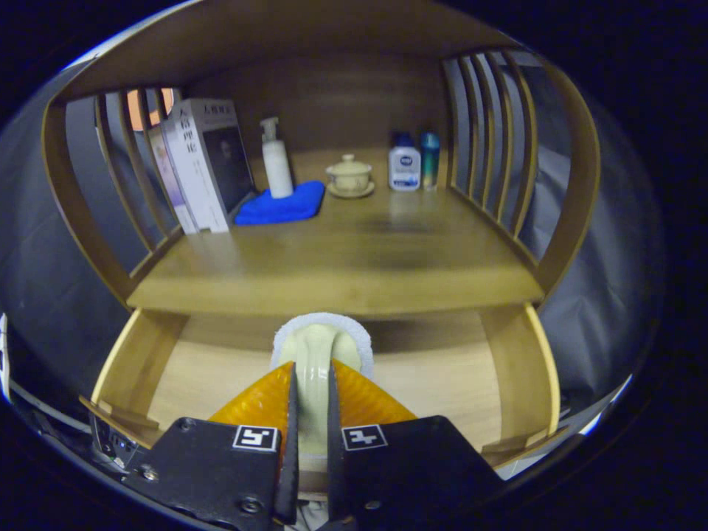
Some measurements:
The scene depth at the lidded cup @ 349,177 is 40 cm.
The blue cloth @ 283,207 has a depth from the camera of 37 cm.
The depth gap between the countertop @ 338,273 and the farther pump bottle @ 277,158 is 13 cm.
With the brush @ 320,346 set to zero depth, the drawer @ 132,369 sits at 4 cm.
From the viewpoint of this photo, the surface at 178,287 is 24 cm away.
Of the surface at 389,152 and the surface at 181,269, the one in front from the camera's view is the surface at 181,269.
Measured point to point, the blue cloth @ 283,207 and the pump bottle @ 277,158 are 12 cm apart.
